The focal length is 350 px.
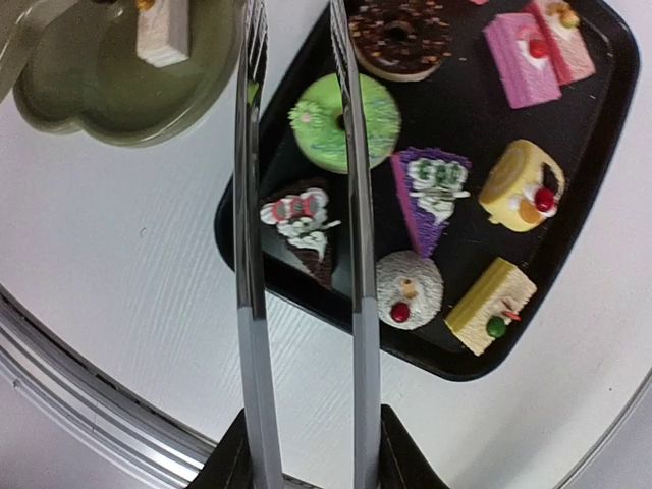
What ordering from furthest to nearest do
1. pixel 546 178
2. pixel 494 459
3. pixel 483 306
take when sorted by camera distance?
pixel 494 459, pixel 483 306, pixel 546 178

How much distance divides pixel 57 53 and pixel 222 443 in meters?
0.36

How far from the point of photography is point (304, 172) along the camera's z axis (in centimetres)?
24.3

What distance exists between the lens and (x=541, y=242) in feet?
0.79

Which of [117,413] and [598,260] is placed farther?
[117,413]

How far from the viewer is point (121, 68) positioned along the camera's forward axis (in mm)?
233

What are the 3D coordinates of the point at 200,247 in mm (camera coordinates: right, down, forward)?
(-91, 2, 259)

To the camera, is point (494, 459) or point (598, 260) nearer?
point (598, 260)

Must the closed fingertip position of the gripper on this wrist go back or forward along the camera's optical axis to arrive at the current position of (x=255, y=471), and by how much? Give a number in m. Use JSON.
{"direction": "back", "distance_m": 0.026}

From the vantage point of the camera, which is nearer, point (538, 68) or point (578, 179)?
point (538, 68)

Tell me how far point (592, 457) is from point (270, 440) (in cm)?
48.6

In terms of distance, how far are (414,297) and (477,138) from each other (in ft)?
0.41

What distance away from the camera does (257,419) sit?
0.235ft

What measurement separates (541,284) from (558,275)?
36 mm

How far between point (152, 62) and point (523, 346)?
376 mm

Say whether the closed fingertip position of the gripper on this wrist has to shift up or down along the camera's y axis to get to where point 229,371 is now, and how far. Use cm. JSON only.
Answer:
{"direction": "down", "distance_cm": 5.5}

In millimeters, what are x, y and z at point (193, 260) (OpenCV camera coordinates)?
(-98, 12, 262)

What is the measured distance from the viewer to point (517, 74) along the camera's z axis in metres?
0.20

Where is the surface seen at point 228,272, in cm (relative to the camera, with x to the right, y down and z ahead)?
(-6.9, 2.1, 26.1)

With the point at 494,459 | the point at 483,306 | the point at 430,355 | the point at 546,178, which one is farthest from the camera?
the point at 494,459

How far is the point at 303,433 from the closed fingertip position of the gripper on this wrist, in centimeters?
22.7

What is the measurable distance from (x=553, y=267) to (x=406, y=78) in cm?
17.4

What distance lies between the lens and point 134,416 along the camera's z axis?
0.962ft

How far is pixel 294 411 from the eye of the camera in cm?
28.1

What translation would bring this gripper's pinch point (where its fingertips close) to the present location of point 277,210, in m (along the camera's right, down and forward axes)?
(-0.024, -0.073, 0.117)

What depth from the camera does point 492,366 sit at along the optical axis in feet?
0.77

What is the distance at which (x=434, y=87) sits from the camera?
22.5cm
